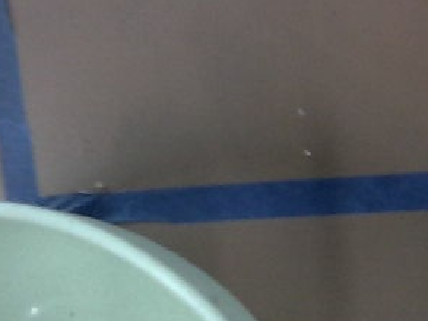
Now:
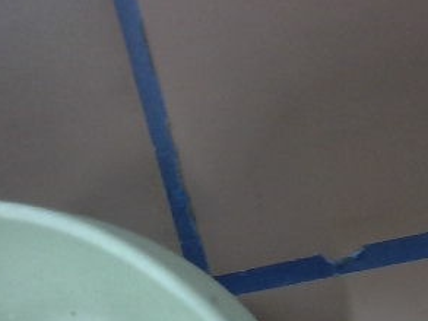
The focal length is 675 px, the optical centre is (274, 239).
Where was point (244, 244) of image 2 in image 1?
out of view
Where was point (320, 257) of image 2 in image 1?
out of view
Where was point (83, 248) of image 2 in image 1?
moved
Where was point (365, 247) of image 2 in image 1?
out of view
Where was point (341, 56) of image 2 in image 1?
out of view
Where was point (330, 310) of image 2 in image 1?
out of view
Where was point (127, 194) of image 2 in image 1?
out of view
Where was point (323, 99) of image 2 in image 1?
out of view
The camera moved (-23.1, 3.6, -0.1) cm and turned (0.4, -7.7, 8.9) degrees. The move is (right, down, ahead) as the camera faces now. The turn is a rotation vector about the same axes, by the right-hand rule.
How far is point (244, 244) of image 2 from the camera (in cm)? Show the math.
Same point in image 1: out of view, so can't triangulate
Estimated depth ≈ 27.4 cm
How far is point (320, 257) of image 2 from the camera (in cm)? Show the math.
Same point in image 1: out of view, so can't triangulate
Estimated depth ≈ 26.7 cm
